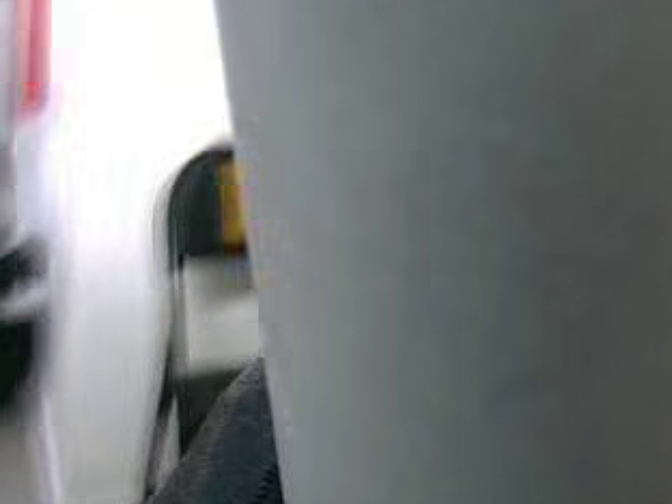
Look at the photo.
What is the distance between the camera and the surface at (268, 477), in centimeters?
6.5
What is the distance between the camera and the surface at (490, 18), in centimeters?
4.6
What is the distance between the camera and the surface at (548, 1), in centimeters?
4.5
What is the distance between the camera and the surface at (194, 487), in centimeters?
6.7
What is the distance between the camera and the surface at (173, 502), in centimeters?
6.7
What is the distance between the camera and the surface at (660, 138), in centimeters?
4.7
